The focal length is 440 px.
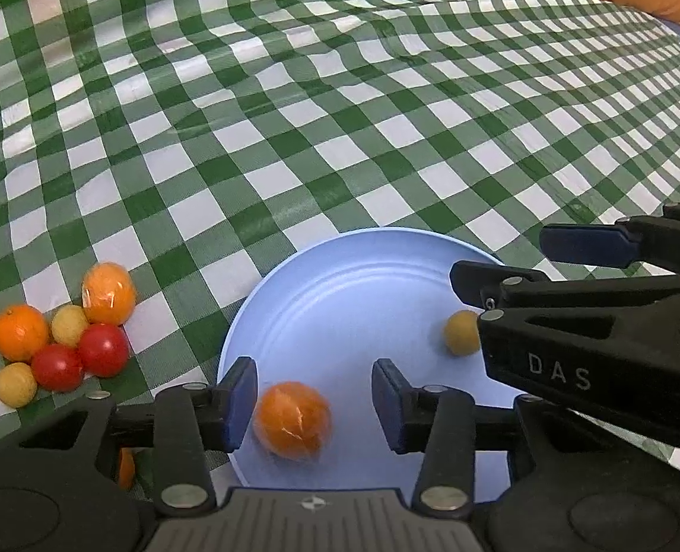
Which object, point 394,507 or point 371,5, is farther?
point 371,5

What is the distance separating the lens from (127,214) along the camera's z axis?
0.288 metres

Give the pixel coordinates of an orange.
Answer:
(292,420)

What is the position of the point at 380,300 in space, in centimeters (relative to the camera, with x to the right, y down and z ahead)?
(2.5, 1.5, 27.0)

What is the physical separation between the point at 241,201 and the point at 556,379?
0.817 ft

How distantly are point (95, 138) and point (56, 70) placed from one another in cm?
13.3

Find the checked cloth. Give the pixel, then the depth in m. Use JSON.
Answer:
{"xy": [269, 103], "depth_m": 0.364}

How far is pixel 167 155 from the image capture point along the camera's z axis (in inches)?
12.61

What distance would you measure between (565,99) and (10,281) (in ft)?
1.841

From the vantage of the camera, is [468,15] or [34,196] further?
[468,15]

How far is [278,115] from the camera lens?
356 millimetres

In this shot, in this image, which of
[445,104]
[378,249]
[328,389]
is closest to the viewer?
[328,389]

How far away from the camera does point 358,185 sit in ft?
1.065

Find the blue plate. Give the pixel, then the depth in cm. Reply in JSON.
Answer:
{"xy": [329, 292], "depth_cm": 26.7}

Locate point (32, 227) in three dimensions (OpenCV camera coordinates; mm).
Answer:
(-229, -34, 271)

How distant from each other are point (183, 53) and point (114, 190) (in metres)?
0.187

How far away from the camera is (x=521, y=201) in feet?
1.115

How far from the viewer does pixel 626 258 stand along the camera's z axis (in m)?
0.151

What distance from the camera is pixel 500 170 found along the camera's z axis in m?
0.358

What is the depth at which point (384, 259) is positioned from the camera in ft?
0.910
